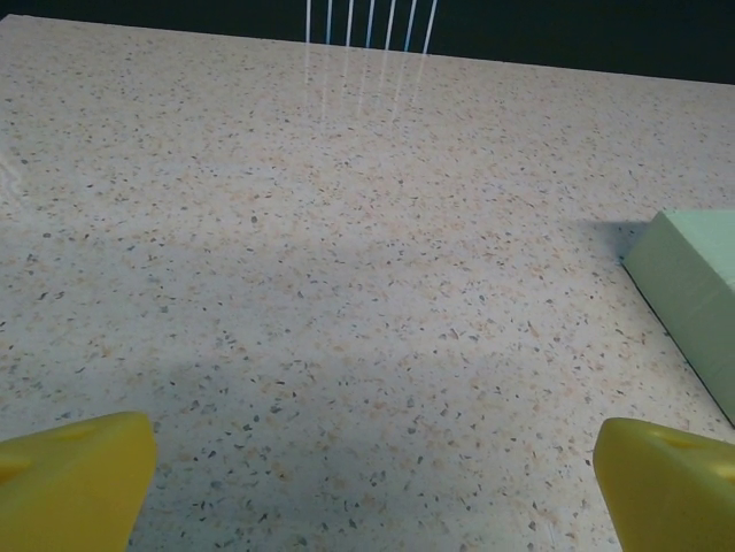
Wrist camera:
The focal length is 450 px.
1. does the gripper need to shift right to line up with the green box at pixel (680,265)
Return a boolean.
true
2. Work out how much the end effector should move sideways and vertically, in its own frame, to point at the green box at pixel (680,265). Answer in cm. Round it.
15 cm to the right, then 2 cm down
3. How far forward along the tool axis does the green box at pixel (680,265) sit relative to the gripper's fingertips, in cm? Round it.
~13 cm
